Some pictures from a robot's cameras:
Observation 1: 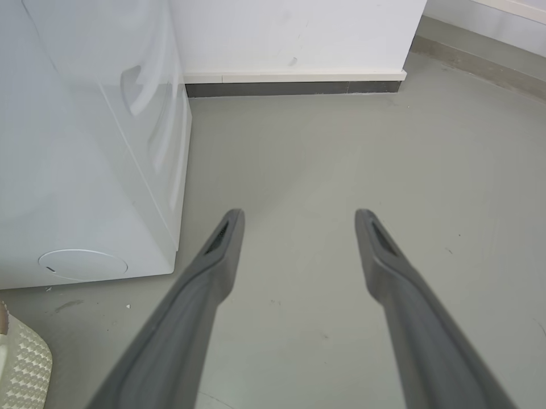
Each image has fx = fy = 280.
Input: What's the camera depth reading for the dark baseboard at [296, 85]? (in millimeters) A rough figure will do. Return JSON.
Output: {"estimate_mm": 882}
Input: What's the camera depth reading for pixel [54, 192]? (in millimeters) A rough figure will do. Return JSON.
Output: {"estimate_mm": 312}
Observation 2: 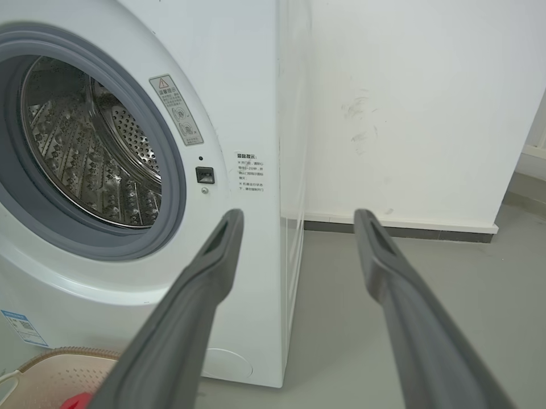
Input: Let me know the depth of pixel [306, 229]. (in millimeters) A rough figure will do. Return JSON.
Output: {"estimate_mm": 1105}
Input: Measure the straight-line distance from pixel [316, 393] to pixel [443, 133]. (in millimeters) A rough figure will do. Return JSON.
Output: {"estimate_mm": 792}
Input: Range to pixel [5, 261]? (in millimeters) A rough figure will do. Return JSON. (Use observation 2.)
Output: {"estimate_mm": 522}
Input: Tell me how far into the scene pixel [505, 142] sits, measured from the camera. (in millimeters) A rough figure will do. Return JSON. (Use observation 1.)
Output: {"estimate_mm": 793}
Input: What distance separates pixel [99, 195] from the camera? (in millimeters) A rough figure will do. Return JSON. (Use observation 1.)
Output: {"estimate_mm": 324}
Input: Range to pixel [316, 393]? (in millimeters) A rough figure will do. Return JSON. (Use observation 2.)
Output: {"estimate_mm": 583}
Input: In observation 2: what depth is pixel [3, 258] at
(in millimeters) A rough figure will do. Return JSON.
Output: {"estimate_mm": 521}
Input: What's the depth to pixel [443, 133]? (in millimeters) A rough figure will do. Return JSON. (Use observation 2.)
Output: {"estimate_mm": 823}
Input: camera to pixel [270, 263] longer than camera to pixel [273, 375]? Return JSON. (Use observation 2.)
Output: {"estimate": false}
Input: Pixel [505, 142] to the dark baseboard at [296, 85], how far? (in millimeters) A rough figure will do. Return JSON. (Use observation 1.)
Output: {"estimate_mm": 670}
